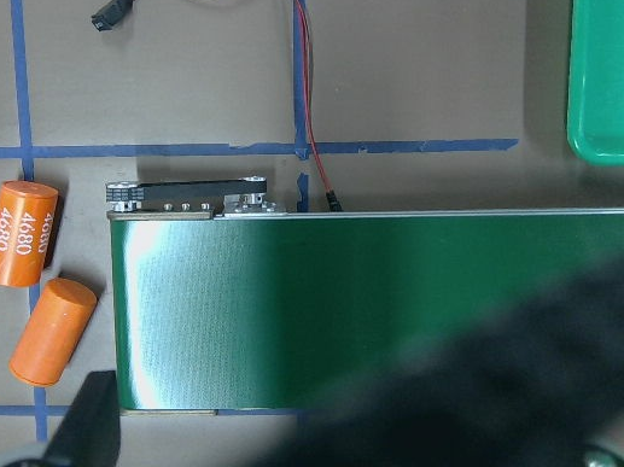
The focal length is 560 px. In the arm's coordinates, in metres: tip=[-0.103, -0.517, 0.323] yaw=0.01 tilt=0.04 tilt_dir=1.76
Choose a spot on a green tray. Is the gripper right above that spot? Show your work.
Green tray: at (595, 93)
Going straight down, the gripper lands at: (263, 230)
Error right in the picture ≈ 0.286 m
Error up in the picture ≈ 0.101 m
Picture right, in the arm's axes = (cos(yaw), sin(yaw)) = (cos(0.01), sin(0.01)) = (1.000, 0.010)
Picture up, in the arm's axes = (-sin(yaw), cos(yaw)) = (-0.010, 1.000)
Move = error right × picture right + error up × picture up = 0.286 × (1.000, 0.010) + 0.101 × (-0.010, 1.000) = (0.285, 0.104) m
Target = tip + move = (-0.103, -0.517) + (0.285, 0.104) = (0.182, -0.413) m
Distance to move = √(0.285² + 0.104²) = 0.303 m
Lined up (within 0.02 m)? 0.303 ≥ 0.02, so no
